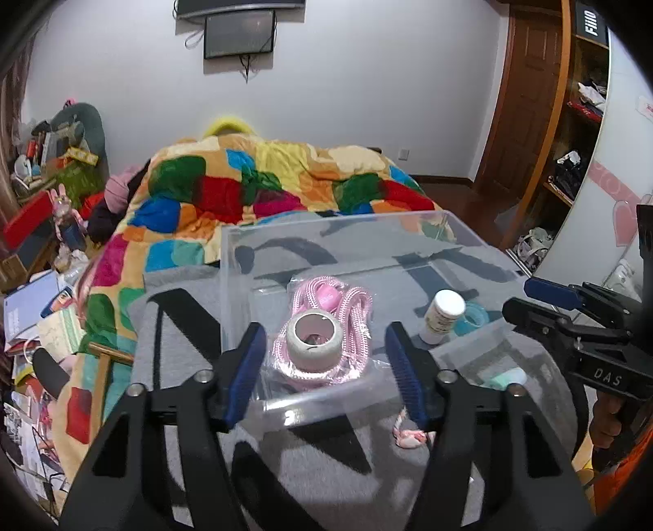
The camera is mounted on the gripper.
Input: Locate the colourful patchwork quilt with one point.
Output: [265, 192]
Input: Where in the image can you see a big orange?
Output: not in the image
